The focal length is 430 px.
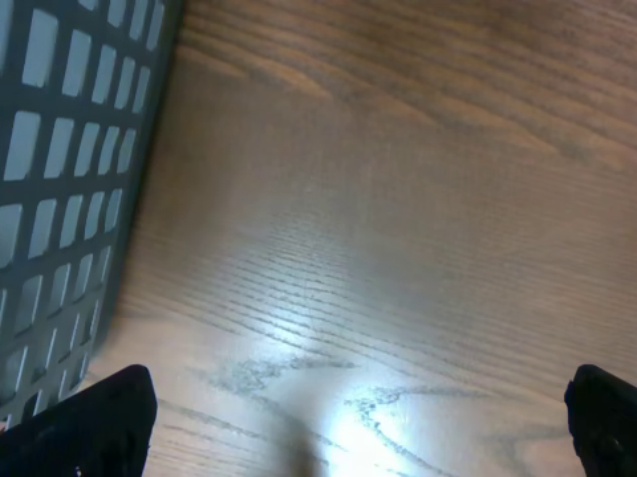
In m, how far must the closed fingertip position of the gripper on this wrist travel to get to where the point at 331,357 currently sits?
0.231

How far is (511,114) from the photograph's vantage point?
0.927 feet

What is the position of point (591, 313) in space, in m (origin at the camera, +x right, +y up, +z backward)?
(0.198, -0.055, -0.295)

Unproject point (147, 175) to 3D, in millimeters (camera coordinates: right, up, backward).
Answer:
(-119, 44, -314)

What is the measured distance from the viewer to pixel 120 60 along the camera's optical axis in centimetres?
22.1

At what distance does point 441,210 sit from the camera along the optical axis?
296mm

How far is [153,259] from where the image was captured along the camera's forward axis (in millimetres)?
322

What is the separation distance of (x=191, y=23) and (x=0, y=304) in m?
0.209

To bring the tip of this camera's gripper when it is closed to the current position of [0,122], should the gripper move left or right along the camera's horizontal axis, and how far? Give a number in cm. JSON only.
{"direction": "left", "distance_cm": 11.5}

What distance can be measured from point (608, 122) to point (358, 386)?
0.843 feet

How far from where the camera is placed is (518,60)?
0.277 m

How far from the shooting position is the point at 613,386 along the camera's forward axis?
0.250 ft

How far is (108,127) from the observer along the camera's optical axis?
229 mm

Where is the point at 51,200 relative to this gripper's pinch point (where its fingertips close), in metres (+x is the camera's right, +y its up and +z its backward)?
(-0.124, 0.051, -0.103)

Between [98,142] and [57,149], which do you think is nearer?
[57,149]

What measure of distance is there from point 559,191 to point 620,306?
9.7cm

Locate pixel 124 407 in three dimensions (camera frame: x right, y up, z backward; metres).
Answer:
(-0.039, -0.034, -0.090)

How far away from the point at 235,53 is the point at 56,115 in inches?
5.67

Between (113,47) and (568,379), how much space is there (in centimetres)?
35.6

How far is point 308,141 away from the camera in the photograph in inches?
11.77

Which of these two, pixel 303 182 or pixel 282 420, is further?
pixel 282 420

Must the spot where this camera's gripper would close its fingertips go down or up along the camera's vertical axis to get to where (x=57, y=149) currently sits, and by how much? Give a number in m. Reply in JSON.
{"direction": "up", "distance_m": 0.072}

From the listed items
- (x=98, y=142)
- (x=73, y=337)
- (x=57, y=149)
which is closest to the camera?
(x=57, y=149)

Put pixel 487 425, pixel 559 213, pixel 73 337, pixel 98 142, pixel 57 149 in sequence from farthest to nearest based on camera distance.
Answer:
1. pixel 487 425
2. pixel 559 213
3. pixel 73 337
4. pixel 98 142
5. pixel 57 149

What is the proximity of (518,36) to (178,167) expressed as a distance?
9.76 inches

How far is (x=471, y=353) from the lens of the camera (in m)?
0.308

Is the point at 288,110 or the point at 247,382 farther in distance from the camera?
the point at 247,382
